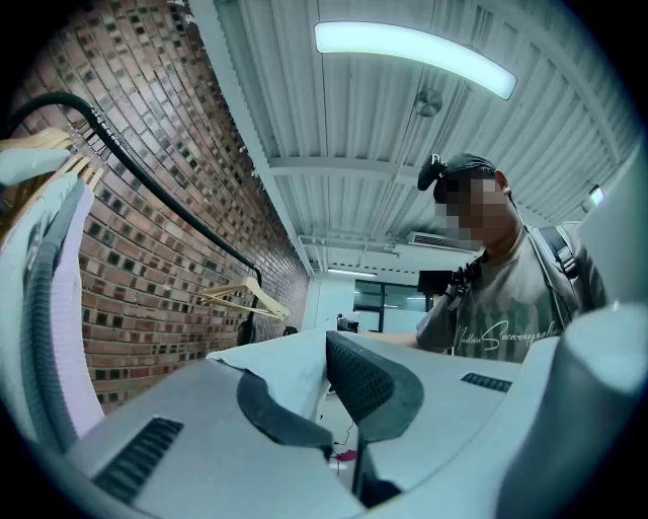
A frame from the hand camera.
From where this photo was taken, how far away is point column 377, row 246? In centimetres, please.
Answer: 295.1 centimetres
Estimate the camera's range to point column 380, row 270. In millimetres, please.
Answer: 4425 millimetres
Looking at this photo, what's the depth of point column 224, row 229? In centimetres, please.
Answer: 96.8 centimetres
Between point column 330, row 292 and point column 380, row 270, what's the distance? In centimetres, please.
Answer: 163.4 centimetres
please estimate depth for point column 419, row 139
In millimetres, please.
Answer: 1110 millimetres
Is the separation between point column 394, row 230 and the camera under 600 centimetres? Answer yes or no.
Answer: yes
